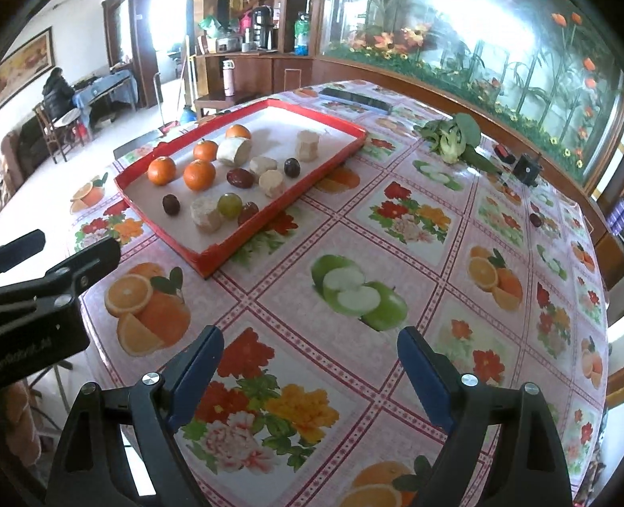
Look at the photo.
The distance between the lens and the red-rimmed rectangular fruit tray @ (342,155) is 275 millimetres.
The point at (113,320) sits 143 millimetres from the camera.
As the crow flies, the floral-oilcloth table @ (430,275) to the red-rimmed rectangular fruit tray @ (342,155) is 168 millimetres.
